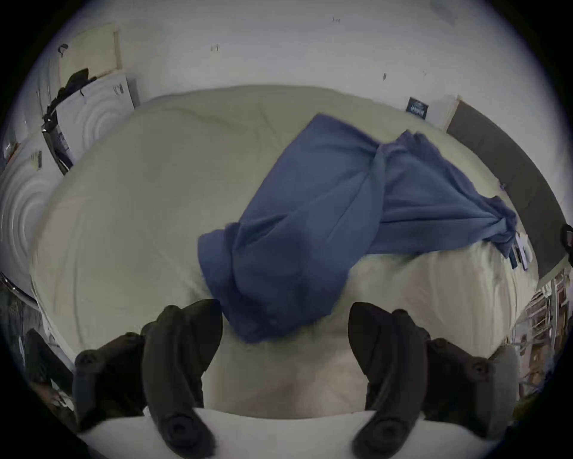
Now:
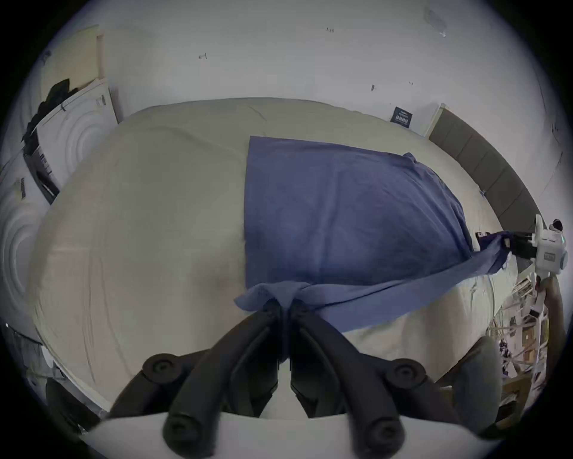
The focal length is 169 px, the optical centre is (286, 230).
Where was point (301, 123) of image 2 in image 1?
[303, 100]
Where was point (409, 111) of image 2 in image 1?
[424, 102]
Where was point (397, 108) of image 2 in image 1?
[411, 99]
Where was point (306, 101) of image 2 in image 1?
[316, 88]
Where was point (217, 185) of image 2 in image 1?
[200, 140]
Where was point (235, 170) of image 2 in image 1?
[221, 129]
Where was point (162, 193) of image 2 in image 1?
[153, 150]
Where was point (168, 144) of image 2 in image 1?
[171, 118]
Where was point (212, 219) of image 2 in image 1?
[184, 164]
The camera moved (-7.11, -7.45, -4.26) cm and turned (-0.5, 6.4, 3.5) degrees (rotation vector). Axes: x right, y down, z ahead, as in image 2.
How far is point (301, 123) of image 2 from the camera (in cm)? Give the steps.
Same point in image 1: (303, 100)
Lens distortion: too large to triangulate
Estimated depth: about 48.9 cm
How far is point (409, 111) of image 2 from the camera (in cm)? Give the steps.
Same point in image 1: (424, 102)
Lens distortion: too large to triangulate
Estimated depth: about 78.6 cm
